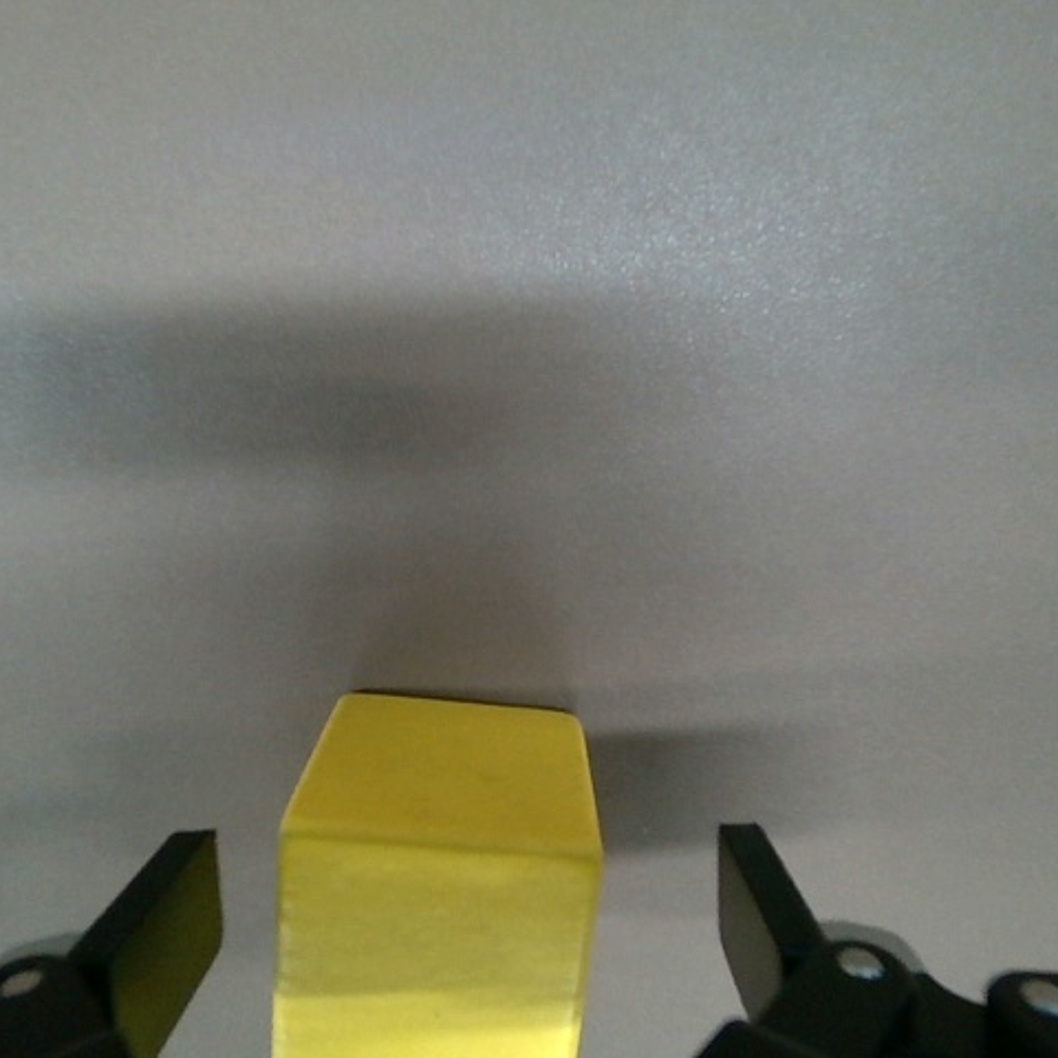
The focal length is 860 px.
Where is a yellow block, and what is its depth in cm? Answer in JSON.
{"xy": [439, 836], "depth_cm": 13.0}
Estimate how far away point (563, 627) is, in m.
0.169
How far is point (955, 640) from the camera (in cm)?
17.0
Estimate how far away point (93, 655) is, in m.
0.169
